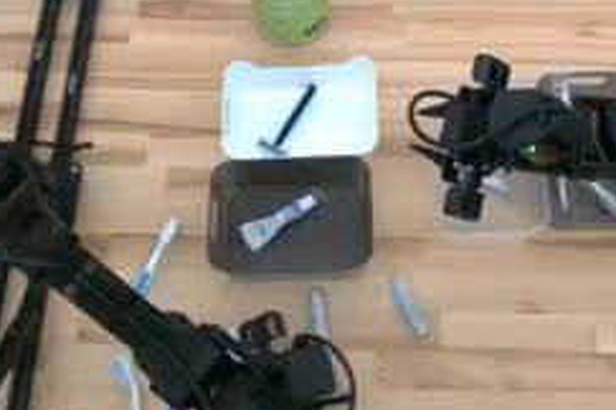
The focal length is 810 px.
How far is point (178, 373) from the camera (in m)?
0.724
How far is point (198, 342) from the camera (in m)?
0.733
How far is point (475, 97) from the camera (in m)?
0.890
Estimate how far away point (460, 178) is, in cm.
89.4
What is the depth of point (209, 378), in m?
0.739
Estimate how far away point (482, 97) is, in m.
0.898
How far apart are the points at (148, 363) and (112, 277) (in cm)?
8.9
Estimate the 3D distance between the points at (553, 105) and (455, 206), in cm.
17.6
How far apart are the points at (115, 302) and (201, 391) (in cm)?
12.2
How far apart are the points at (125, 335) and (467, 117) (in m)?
0.383
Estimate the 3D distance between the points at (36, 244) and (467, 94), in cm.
46.7
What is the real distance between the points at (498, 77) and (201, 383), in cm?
43.8
